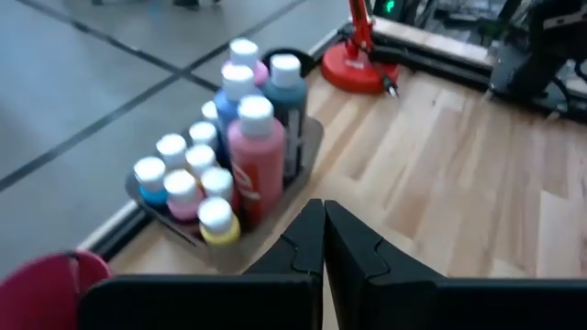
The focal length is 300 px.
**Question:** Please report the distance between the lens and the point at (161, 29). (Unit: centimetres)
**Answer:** Its depth is about 248.9 cm.

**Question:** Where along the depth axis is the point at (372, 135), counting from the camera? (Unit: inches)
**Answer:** Depth: 18.6 in.

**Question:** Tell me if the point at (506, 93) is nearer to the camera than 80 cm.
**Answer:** yes

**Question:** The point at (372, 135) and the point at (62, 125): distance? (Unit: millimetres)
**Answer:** Looks like 1905 mm.

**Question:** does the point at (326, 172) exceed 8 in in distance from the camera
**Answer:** yes

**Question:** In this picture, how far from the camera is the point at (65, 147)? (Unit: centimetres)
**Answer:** 157.4 cm from the camera.

